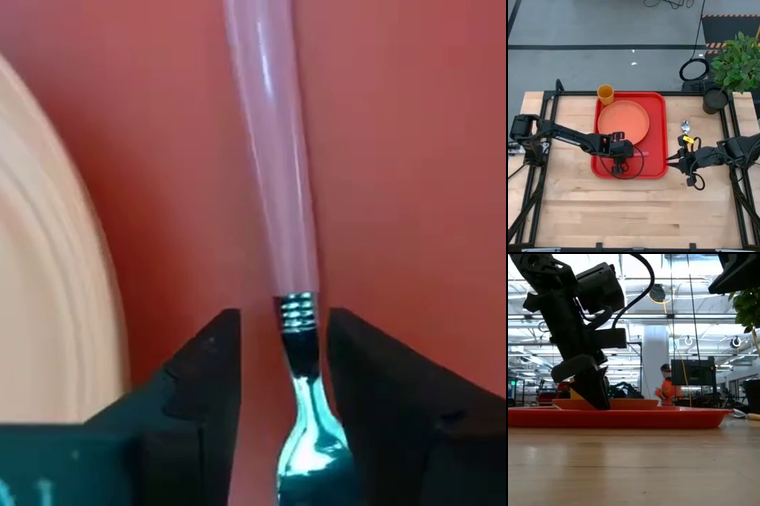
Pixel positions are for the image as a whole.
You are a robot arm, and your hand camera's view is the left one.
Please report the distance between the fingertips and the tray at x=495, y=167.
Close to 6.8cm.
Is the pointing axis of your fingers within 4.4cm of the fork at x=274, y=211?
yep
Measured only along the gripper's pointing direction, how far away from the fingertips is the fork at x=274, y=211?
Around 2.1cm forward.
